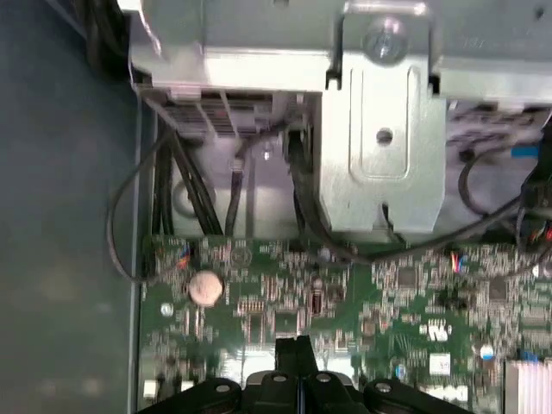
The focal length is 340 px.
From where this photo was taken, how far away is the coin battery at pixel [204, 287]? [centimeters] 20.2 cm.
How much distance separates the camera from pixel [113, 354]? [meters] 0.178 m.
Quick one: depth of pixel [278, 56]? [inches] 5.1 in.
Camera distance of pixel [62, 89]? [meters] 0.128 m.
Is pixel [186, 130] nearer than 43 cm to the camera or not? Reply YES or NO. YES.
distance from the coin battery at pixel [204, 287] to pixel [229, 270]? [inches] 0.7 in.
